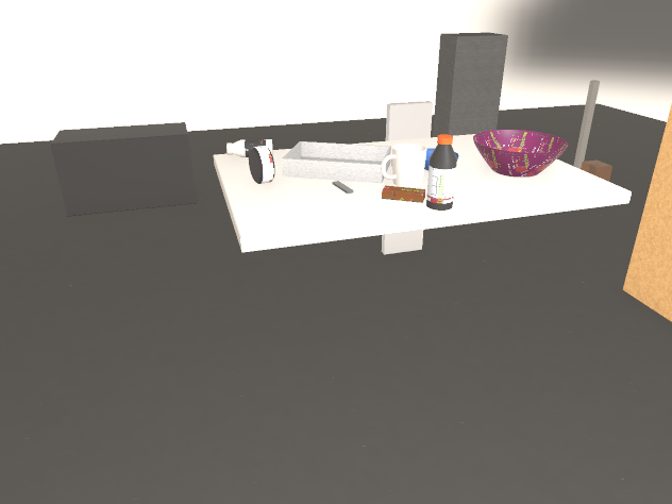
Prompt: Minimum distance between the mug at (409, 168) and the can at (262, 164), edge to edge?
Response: roughly 240 mm

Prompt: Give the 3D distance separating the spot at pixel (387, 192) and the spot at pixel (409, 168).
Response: roughly 98 mm

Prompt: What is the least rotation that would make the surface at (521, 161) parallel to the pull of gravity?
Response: roughly 33°

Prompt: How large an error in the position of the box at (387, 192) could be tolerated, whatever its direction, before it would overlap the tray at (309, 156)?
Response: roughly 72 mm

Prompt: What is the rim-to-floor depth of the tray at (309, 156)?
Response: roughly 40 mm

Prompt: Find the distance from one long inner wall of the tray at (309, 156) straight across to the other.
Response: roughly 154 mm

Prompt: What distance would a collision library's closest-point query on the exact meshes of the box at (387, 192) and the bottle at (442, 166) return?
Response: roughly 9 mm

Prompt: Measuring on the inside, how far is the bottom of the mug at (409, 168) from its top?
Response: roughly 77 mm

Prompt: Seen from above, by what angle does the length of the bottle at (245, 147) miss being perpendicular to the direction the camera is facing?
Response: roughly 4°

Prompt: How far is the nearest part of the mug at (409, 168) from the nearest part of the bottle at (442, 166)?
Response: roughly 91 mm

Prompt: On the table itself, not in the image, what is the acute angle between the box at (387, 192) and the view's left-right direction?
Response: roughly 17°

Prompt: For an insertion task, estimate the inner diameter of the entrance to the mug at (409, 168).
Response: roughly 74 mm

